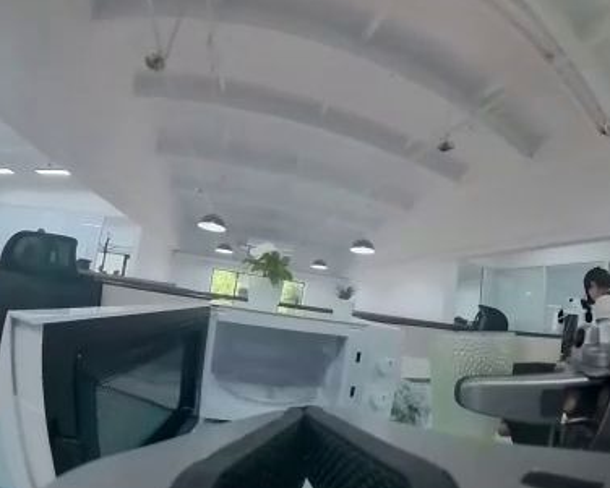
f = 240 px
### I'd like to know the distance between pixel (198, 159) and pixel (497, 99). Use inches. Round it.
Best guess: 184 inches.

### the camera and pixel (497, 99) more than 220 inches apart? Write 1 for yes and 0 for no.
0

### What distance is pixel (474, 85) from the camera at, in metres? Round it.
Somewhere near 2.30 metres.

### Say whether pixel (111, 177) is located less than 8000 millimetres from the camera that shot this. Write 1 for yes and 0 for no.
1

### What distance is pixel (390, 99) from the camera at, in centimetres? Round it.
Close to 295 centimetres.

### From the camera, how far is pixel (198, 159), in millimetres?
4320 millimetres.

